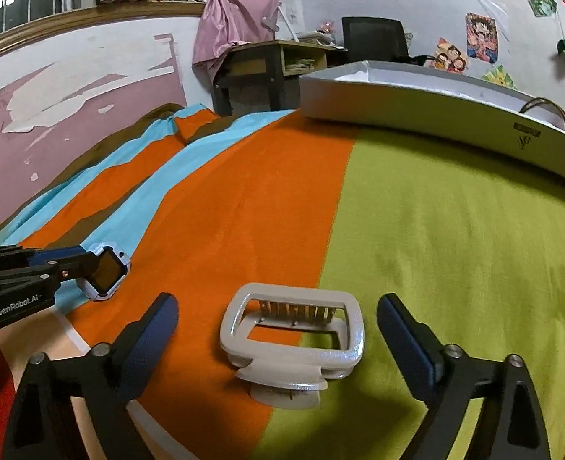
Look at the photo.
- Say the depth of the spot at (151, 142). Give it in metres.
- 0.673 meters
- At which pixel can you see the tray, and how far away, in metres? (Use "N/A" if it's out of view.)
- (420, 109), 0.146 meters
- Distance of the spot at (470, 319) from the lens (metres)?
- 0.101 meters
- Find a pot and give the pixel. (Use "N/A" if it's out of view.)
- N/A
